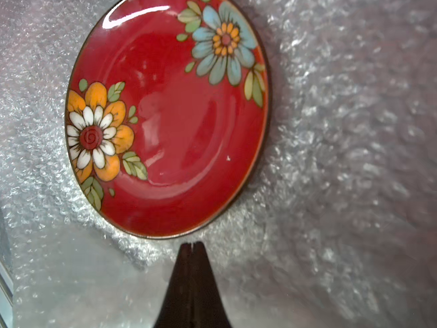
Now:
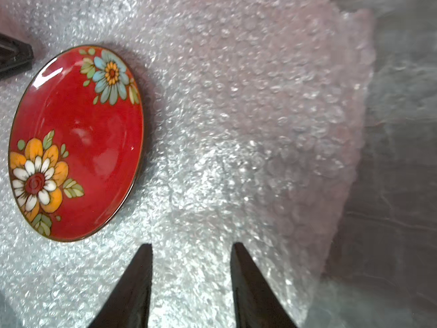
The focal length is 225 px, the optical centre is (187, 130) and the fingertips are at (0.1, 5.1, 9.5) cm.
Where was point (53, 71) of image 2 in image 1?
[142, 6]
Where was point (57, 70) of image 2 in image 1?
[147, 4]
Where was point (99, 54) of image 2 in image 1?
[216, 5]
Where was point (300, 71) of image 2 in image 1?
out of view
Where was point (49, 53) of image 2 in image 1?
out of view
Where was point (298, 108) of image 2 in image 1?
out of view
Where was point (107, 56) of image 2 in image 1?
[229, 13]
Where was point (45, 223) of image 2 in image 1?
[96, 191]
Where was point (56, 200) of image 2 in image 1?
[112, 168]
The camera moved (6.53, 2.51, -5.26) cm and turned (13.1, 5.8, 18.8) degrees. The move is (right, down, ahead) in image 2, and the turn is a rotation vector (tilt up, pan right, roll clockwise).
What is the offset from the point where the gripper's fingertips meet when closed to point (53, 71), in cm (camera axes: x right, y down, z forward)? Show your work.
In image 1: (142, 6)
Lens distortion: small
Corrected for the turn = (142, 6) rotated by (-13.1, -5.8, -18.8) degrees = (95, 86)
Parallax in x = 95 - 53 = 42 px
Pixels from centre = 95 - 187 = -92 px
Depth = (focal length * move right - pixels from centre * move ahead) / parallax = (225 * 6.53 - (-92) * (-5.26)) / 42 = (1469.25 - 483.92) / 42 = 985.33 / 42 = 23.5 cm
Right of the camera: about -14.1 cm
Down from the camera: about -5.7 cm
Offset = (right, down, depth) - fingertips = (-14.1, -5.7, 23.5) - (0.1, 5.1, 9.5) = (-14.2, -10.8, 14.0) cm
If I closed now, would that point be between the fingertips? no
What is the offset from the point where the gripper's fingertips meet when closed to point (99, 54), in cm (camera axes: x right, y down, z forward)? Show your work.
In image 1: (216, 5)
Lens distortion: small
Corrected for the turn = (216, 5) rotated by (-13.1, -5.8, -18.8) degrees = (162, 66)
Parallax in x = 162 - 99 = 63 px
Pixels from centre = 162 - 187 = -25 px
Depth = (focal length * move right - pixels from centre * move ahead) / parallax = (225 * 6.53 - (-25) * (-5.26)) / 63 = (1469.25 - 131.5) / 63 = 1337.75 / 63 = 21.2 cm
Right of the camera: about -8.3 cm
Down from the camera: about -6.7 cm
Offset = (right, down, depth) - fingertips = (-8.3, -6.7, 21.2) - (0.1, 5.1, 9.5) = (-8.4, -11.8, 11.7) cm
If I closed now, would that point be between the fingertips? no
